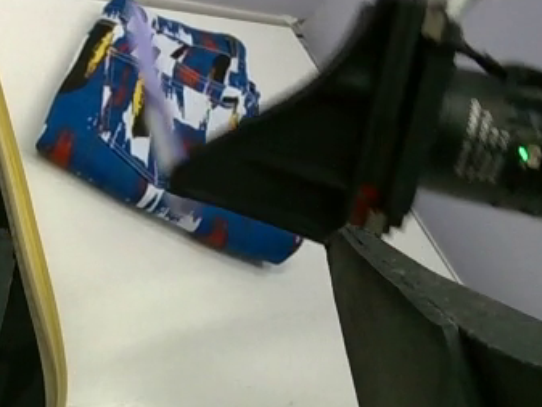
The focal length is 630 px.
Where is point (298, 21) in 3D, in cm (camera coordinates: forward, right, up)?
(105.4, 4.5, 30.6)

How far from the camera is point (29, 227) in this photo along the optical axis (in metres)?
0.381

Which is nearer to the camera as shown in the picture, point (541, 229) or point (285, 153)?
point (285, 153)

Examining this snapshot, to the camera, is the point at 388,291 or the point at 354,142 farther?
the point at 354,142

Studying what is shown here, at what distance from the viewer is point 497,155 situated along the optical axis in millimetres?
252

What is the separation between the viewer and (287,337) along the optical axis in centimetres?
62.6

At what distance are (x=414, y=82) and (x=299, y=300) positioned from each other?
0.455 meters

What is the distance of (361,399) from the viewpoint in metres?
0.133

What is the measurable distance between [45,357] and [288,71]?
658 mm

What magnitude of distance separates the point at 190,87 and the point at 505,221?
0.459 metres

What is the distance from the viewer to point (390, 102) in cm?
23.5

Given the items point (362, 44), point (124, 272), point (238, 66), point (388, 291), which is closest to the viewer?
point (388, 291)

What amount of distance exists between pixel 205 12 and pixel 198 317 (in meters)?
0.509

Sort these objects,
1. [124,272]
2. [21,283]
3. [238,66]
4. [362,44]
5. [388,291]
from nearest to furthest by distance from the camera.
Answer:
[388,291] → [362,44] → [21,283] → [124,272] → [238,66]

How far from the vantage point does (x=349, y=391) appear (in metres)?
0.636

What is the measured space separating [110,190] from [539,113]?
1.347 ft

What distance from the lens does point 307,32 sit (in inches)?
41.98

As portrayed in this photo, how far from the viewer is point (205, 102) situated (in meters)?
0.699

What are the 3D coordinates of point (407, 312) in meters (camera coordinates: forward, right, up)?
(0.103, 0.021, -0.017)

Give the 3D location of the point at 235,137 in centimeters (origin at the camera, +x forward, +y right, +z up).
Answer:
(25.3, -1.5, 2.7)

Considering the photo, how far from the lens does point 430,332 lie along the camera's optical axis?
9.4 centimetres

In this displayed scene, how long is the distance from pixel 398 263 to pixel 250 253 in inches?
20.12

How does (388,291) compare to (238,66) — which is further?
(238,66)
